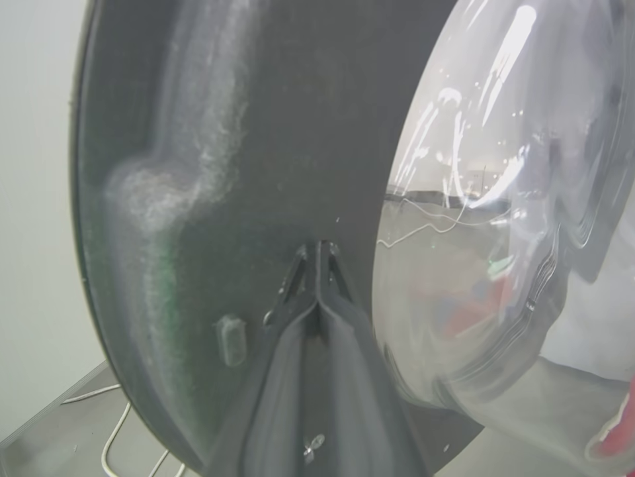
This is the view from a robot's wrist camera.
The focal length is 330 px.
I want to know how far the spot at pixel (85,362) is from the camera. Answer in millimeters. roughly 687 millimeters
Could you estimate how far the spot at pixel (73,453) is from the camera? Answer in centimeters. roughly 61.5 centimeters
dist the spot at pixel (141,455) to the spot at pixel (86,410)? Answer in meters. roughly 0.204 meters
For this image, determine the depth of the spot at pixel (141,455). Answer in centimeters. roughly 59.4 centimeters
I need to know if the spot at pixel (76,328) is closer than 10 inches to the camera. no
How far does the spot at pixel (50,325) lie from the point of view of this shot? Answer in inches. roughly 23.6 inches
